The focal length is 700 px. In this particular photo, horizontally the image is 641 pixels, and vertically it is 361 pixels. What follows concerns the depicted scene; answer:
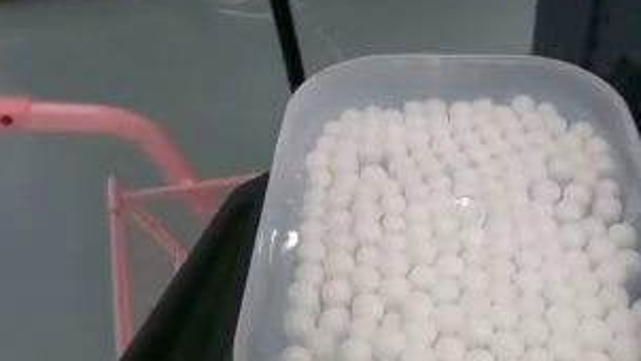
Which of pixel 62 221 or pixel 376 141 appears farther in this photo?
pixel 62 221

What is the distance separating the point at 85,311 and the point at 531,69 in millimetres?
1585

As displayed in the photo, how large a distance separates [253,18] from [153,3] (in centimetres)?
35.6

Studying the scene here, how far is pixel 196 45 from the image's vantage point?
2276 mm

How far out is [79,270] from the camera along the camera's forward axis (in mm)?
1667

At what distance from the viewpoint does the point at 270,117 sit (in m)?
1.990

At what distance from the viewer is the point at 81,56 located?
2.286m

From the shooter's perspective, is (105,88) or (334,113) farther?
(105,88)

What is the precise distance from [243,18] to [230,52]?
0.595 feet

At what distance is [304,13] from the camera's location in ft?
7.589

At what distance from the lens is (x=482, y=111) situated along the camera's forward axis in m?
0.130

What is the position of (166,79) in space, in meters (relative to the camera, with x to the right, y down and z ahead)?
(-0.447, -0.294, 2.168)

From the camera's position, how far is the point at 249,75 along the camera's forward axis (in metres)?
2.147

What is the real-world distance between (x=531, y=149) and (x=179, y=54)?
2209 millimetres

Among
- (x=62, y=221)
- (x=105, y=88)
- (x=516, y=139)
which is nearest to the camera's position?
(x=516, y=139)

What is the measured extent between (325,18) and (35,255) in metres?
1.133

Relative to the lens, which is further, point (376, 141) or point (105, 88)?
point (105, 88)

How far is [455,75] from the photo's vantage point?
0.136m

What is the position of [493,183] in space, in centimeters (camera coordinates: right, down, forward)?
(2.9, 0.1, 11.7)

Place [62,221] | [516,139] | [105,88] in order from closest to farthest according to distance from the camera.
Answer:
[516,139] < [62,221] < [105,88]

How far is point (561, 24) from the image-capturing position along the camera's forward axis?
70.1 cm

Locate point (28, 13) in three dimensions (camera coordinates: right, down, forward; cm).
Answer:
(-94.4, -54.0, 246.3)

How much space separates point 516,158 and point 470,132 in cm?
1.1
